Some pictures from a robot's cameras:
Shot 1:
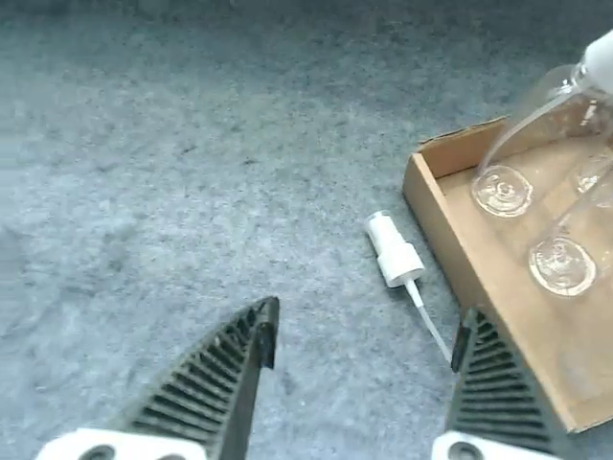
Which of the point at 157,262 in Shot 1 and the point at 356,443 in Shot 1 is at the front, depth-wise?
The point at 356,443 in Shot 1
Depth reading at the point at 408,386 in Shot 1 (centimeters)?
23.0 centimeters
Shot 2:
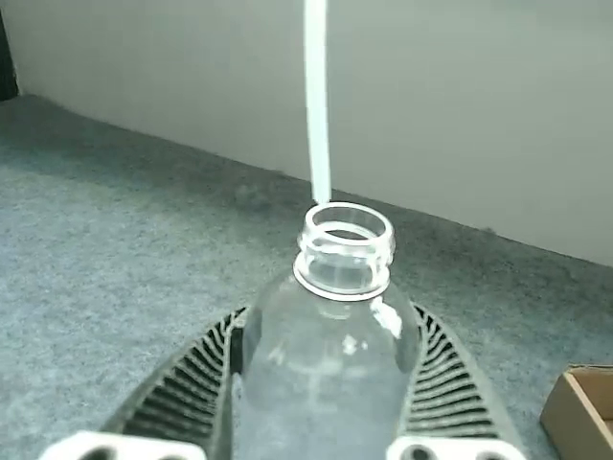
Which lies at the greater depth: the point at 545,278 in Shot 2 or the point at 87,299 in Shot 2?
The point at 545,278 in Shot 2
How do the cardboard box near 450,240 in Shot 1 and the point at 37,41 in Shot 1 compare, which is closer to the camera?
The cardboard box near 450,240 in Shot 1
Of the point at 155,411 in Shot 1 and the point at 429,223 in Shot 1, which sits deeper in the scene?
The point at 429,223 in Shot 1
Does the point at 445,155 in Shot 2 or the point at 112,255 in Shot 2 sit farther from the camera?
The point at 445,155 in Shot 2
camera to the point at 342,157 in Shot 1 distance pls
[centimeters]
28.6 centimeters
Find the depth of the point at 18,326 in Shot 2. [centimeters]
28.1 centimeters
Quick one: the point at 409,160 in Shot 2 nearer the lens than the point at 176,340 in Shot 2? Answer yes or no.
No
